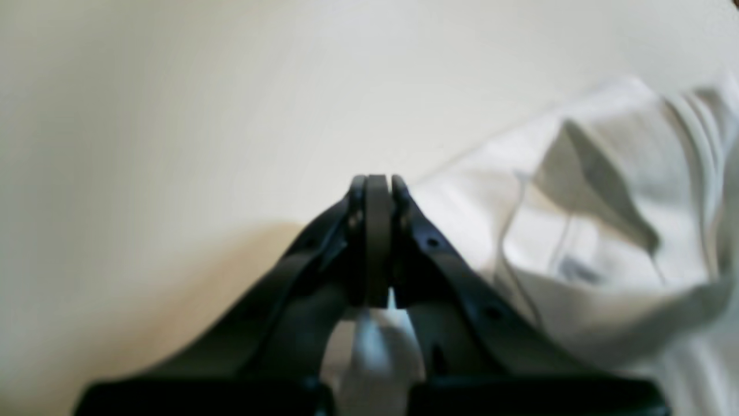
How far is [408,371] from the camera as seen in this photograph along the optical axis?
13.1 centimetres

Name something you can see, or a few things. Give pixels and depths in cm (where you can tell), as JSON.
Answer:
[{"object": "T-shirt", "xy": [605, 230]}, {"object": "pale bench", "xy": [201, 104], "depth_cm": 15.3}]

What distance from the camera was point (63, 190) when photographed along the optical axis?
0.435 ft

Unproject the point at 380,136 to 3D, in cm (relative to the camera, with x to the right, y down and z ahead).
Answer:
(0.2, -3.9, 16.2)

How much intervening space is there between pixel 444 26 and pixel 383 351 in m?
0.184

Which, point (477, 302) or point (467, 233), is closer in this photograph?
point (477, 302)

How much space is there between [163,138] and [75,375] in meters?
0.101

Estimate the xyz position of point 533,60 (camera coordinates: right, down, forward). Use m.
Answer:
(0.098, -0.094, 0.194)

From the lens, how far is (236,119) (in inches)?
6.03

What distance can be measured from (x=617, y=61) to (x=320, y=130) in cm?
21.0

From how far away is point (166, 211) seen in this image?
137 millimetres

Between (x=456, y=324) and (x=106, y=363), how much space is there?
135 mm

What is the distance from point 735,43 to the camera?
0.842ft

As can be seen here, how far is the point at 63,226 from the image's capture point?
0.129m

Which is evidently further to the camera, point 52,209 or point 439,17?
point 439,17

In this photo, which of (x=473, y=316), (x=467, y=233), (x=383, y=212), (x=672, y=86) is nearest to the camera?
(x=473, y=316)

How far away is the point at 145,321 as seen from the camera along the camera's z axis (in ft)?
0.407

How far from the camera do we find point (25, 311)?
119 mm
